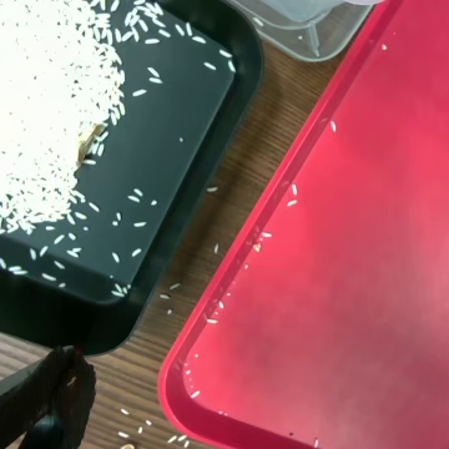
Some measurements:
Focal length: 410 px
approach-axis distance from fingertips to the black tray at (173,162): 14.9 cm.
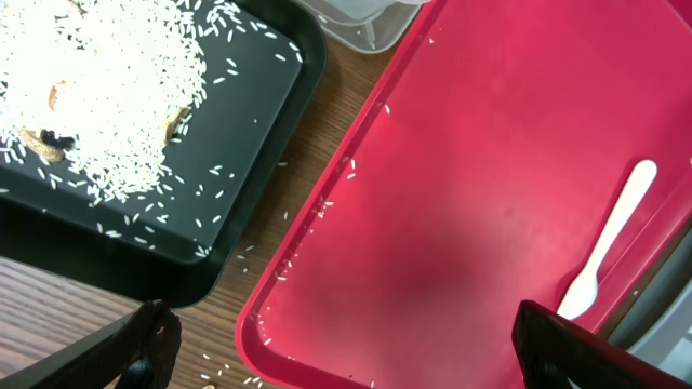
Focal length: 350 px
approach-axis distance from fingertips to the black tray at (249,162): 14.6 cm.
